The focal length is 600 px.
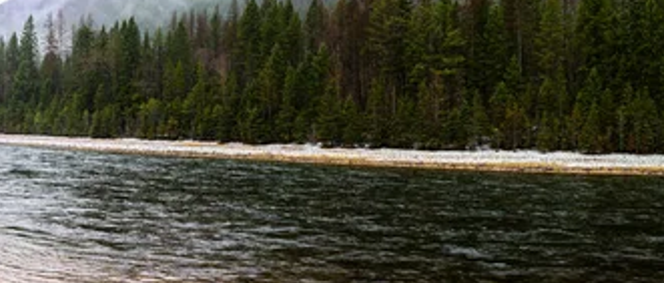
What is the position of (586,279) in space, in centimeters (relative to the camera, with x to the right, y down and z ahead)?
(666, 361, 1596)

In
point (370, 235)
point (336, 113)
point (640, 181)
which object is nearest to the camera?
point (370, 235)

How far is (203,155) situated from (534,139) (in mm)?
39239

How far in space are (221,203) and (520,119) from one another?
4845cm

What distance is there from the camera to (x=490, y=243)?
2085cm

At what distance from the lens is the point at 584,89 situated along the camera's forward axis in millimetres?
72019

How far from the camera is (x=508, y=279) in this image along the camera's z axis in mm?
15875

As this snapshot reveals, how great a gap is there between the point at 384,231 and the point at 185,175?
2672cm

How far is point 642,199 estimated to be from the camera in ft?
111

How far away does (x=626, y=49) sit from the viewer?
78.3 m

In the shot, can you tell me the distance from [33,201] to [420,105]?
52.1 m

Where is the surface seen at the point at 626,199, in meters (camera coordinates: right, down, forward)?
(16.45, 3.23, 33.91)

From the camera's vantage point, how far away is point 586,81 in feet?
244

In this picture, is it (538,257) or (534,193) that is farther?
(534,193)

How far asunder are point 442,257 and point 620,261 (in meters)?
5.24

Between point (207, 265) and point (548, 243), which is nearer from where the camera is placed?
point (207, 265)

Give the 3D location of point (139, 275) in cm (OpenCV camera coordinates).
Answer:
(-499, 347, 1556)

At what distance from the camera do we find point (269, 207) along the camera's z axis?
29.2 metres

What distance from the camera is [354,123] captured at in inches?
3008

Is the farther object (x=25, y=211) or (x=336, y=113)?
(x=336, y=113)

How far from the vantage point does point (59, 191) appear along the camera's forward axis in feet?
112

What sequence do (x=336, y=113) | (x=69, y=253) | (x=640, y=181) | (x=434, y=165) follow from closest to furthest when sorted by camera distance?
(x=69, y=253)
(x=640, y=181)
(x=434, y=165)
(x=336, y=113)

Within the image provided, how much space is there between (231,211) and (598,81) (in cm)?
6006
